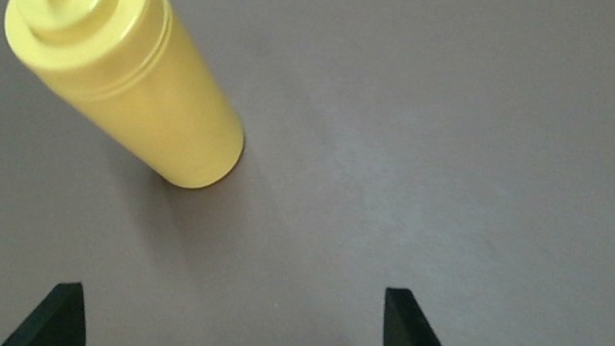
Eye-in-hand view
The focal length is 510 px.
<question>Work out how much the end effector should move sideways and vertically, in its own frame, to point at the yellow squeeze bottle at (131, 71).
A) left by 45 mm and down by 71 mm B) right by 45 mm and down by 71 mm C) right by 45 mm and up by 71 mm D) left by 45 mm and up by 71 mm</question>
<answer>D</answer>
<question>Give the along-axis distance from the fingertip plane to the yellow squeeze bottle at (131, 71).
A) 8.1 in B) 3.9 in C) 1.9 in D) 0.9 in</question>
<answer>C</answer>
